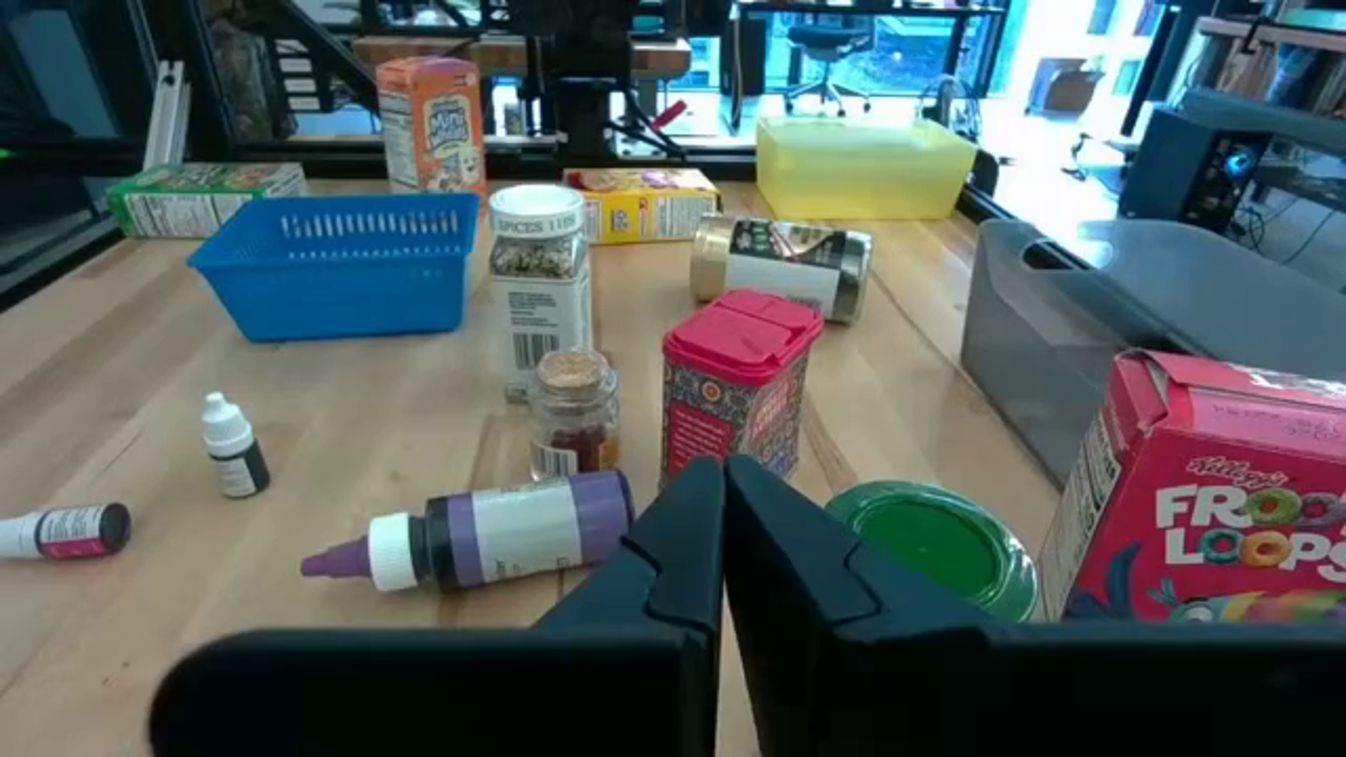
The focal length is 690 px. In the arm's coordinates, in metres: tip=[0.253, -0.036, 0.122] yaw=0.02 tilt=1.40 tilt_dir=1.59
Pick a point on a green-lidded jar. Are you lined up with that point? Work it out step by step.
Green-lidded jar: at (924, 535)
Spot straight below the gripper: below the picture
Error right in the picture ≈ 0.044 m
Error up in the picture ≈ 0.025 m
Picture right, in the arm's axes = (cos(yaw), sin(yaw)) = (cos(0.02), sin(0.02)) = (1.000, 0.020)
Picture up, in the arm's axes = (-sin(yaw), cos(yaw)) = (-0.020, 1.000)
Move = error right * picture right + error up * picture up = 0.044 * (1.000, 0.020) + 0.025 * (-0.020, 1.000) = (0.043, 0.026) m
Target = tip + move = (0.253, -0.036) + (0.043, 0.026) = (0.296, -0.010) m
Distance to move = sqrt(0.043^2 + 0.026^2) = 0.050 m
Lined up (within 0.02 m)? 0.050 >= 0.02, so no
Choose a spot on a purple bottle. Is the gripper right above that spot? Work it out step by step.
Purple bottle: at (495, 524)
Spot straight below the gripper: below the picture
Error right in the picture ≈ -0.075 m
Error up in the picture ≈ 0.104 m
Picture right, in the arm's axes = (cos(yaw), sin(yaw)) = (cos(0.02), sin(0.02)) = (1.000, 0.020)
Picture up, in the arm's axes = (-sin(yaw), cos(yaw)) = (-0.020, 1.000)
Move = error right * picture right + error up * picture up = -0.075 * (1.000, 0.020) + 0.104 * (-0.020, 1.000) = (-0.077, 0.102) m
Target = tip + move = (0.253, -0.036) + (-0.077, 0.102) = (0.176, 0.066) m
Distance to move = sqrt((-0.077)^2 + 0.102^2) = 0.128 m
Lined up (within 0.02 m)? 0.128 >= 0.02, so no
